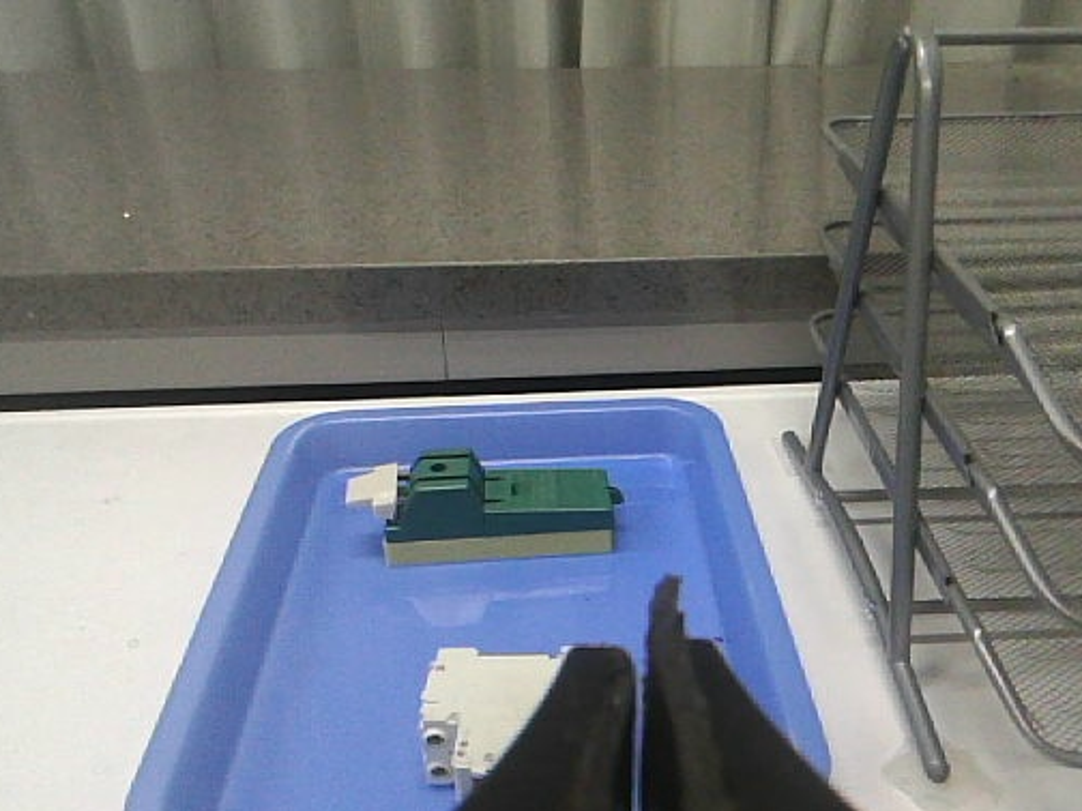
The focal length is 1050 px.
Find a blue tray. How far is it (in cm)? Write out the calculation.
Location: (282, 756)
Opposite edges: (180, 670), (763, 554)
Size in the image = √((763 - 180)² + (670 - 554)²) = 594 px
Real size ≈ 26.7 cm
Depth = focal length × real size / size in the image = 1050 × 26.7 / 594 = 47.2 cm
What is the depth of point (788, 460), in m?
0.646
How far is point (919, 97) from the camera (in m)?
0.400
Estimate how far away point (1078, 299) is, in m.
0.468
